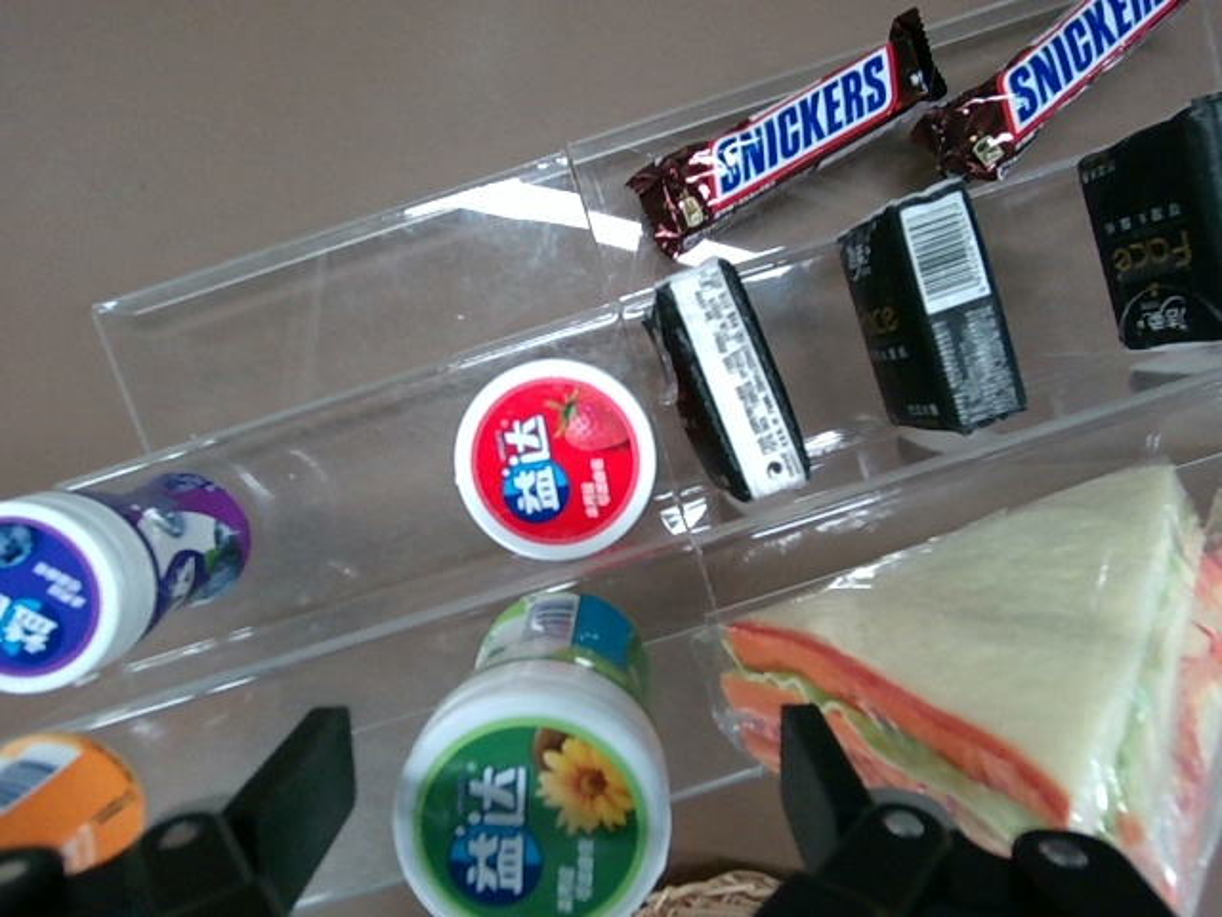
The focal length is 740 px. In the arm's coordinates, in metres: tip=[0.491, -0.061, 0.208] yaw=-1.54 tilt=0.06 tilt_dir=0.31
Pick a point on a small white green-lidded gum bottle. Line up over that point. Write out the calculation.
Small white green-lidded gum bottle: at (533, 788)
Spot straight below the gripper: (573, 712)
Error right in the picture ≈ -0.007 m
Error up in the picture ≈ -0.010 m
Picture right, in the arm's axes = (cos(yaw), sin(yaw)) = (cos(-1.54), sin(-1.54)) = (0.031, -1.000)
Picture up, in the arm's axes = (-sin(yaw), cos(yaw)) = (1.000, 0.031)
Move = error right × picture right + error up × picture up = -0.007 × (0.031, -1.000) + (-0.010) × (1.000, 0.031) = (-0.010, 0.007) m
New position = tip + move = (0.491, -0.061) + (-0.010, 0.007) = (0.481, -0.054) m
Distance to move = √((-0.010)² + 0.007²) = 0.012 m
Already lined up (within 0.02 m)? 0.012 < 0.02, so yes
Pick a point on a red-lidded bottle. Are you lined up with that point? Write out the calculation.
Red-lidded bottle: at (558, 459)
Spot straight below the gripper: (573, 712)
Error right in the picture ≈ -0.007 m
Error up in the picture ≈ 0.050 m
Picture right, in the arm's axes = (cos(yaw), sin(yaw)) = (cos(-1.54), sin(-1.54)) = (0.031, -1.000)
Picture up, in the arm's axes = (-sin(yaw), cos(yaw)) = (1.000, 0.031)
Move = error right × picture right + error up × picture up = -0.007 × (0.031, -1.000) + 0.050 × (1.000, 0.031) = (0.050, 0.009) m
New position = tip + move = (0.491, -0.061) + (0.050, 0.009) = (0.541, -0.052) m
Distance to move = √(0.050² + 0.009²) = 0.051 m
Lined up (within 0.02 m)? 0.051 ≥ 0.02, so no
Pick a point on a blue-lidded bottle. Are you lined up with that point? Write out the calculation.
Blue-lidded bottle: at (77, 583)
Spot straight below the gripper: (573, 712)
Error right in the picture ≈ -0.140 m
Error up in the picture ≈ 0.019 m
Picture right, in the arm's axes = (cos(yaw), sin(yaw)) = (cos(-1.54), sin(-1.54)) = (0.031, -1.000)
Picture up, in the arm's axes = (-sin(yaw), cos(yaw)) = (1.000, 0.031)
Move = error right × picture right + error up × picture up = -0.140 × (0.031, -1.000) + 0.019 × (1.000, 0.031) = (0.015, 0.141) m
New position = tip + move = (0.491, -0.061) + (0.015, 0.141) = (0.506, 0.080) m
Distance to move = √(0.015² + 0.141²) = 0.142 m
Lined up (within 0.02 m)? 0.142 ≥ 0.02, so no
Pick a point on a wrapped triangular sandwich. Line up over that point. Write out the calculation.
Wrapped triangular sandwich: at (993, 642)
Spot straight below the gripper: (573, 712)
Error right in the picture ≈ 0.090 m
Error up in the picture ≈ 0.011 m
Picture right, in the arm's axes = (cos(yaw), sin(yaw)) = (cos(-1.54), sin(-1.54)) = (0.031, -1.000)
Picture up, in the arm's axes = (-sin(yaw), cos(yaw)) = (1.000, 0.031)
Move = error right × picture right + error up × picture up = 0.090 × (0.031, -1.000) + 0.011 × (1.000, 0.031) = (0.014, -0.090) m
New position = tip + move = (0.491, -0.061) + (0.014, -0.090) = (0.505, -0.151) m
Distance to move = √(0.014² + (-0.090)²) = 0.091 m
Already lined up (within 0.02 m)? 0.091 ≥ 0.02, so no
